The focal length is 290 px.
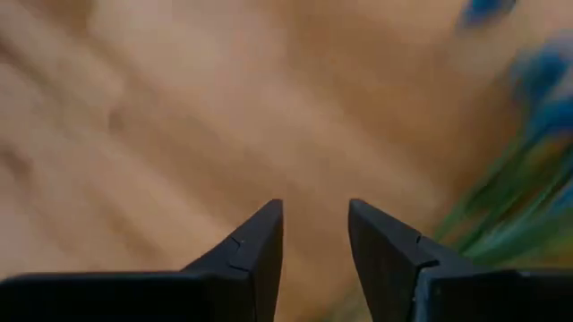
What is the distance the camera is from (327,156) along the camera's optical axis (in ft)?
0.602

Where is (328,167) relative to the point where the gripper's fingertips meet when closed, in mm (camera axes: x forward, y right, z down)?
(75, 12, -15)

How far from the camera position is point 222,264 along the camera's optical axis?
6.0 cm

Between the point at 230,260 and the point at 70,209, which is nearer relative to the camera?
the point at 230,260

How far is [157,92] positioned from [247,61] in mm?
71

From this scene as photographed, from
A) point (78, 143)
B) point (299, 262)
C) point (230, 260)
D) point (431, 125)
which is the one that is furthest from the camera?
point (78, 143)

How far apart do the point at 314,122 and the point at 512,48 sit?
0.115m

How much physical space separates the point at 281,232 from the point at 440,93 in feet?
0.432

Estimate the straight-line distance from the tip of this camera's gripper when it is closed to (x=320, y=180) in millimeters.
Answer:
77

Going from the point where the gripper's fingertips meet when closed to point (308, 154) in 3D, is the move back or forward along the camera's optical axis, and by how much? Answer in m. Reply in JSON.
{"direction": "forward", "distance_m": 0.077}

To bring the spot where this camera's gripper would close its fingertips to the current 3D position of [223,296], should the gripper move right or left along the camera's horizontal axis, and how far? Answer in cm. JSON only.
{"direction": "left", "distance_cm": 2.0}

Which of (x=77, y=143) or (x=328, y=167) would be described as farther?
(x=77, y=143)

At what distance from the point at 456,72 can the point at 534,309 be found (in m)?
0.159

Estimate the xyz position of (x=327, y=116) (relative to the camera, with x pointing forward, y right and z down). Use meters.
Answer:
(0.181, 0.022, -0.028)

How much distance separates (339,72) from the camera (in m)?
0.178

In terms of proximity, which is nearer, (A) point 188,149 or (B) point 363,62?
(B) point 363,62

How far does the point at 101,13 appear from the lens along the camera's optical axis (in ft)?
0.690

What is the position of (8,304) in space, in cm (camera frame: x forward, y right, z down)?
(3.5, -3.5, 1.7)

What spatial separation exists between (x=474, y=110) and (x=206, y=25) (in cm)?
17.5

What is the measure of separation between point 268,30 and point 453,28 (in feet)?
0.357

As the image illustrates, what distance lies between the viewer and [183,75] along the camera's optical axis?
0.200 m

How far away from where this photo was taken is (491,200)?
0.164 metres

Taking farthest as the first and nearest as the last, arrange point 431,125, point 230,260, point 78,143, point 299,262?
point 78,143
point 299,262
point 431,125
point 230,260

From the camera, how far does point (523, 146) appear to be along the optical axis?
15.9 cm

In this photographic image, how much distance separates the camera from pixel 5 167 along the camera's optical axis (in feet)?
0.792

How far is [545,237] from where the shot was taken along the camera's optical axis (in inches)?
6.18

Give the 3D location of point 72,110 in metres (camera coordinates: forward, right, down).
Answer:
(0.222, -0.170, -0.039)
